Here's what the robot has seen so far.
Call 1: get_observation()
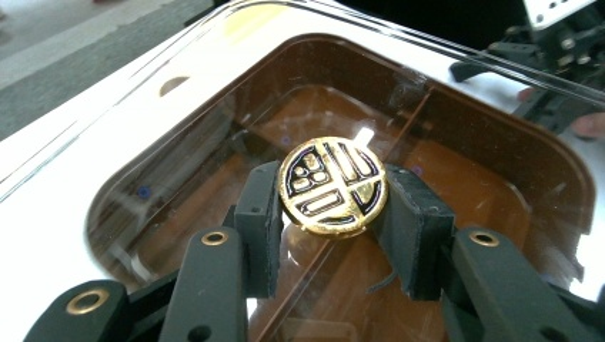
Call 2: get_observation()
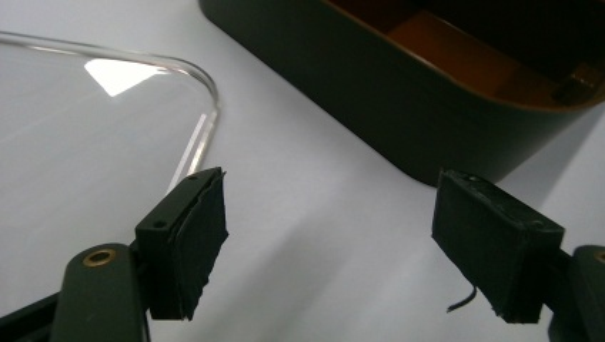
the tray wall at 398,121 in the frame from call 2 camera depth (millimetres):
142
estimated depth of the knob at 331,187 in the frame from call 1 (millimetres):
94
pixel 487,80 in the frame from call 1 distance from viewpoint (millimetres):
348
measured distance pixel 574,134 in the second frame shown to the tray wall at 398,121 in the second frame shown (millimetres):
123
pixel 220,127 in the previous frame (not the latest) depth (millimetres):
256
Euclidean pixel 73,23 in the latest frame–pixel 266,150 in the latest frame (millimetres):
173
